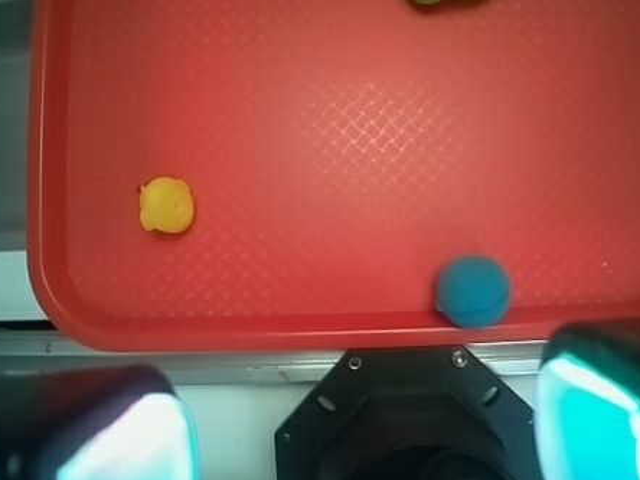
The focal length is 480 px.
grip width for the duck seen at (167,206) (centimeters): 2.9
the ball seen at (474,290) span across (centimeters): 4.0
